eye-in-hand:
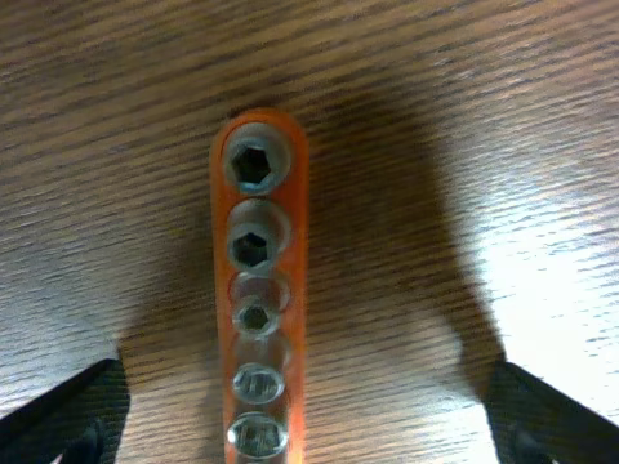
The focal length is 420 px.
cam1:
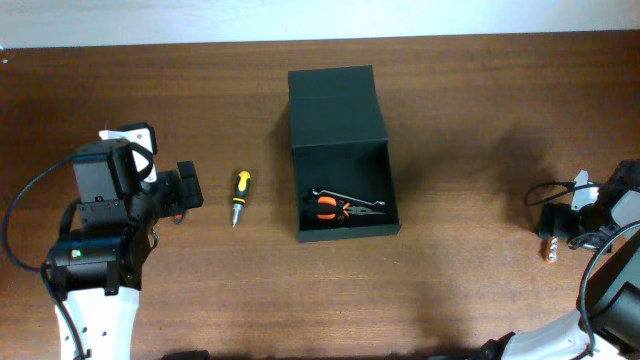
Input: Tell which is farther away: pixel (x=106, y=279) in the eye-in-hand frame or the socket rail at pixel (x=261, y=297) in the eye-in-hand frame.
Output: Pixel (x=106, y=279) in the eye-in-hand frame
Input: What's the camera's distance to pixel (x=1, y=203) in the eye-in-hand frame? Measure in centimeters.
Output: About 8.4 centimetres
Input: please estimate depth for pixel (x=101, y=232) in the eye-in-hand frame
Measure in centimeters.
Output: About 8.6 centimetres
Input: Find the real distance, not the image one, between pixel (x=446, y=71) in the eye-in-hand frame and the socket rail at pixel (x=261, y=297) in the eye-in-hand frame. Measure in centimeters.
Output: About 5.1 centimetres
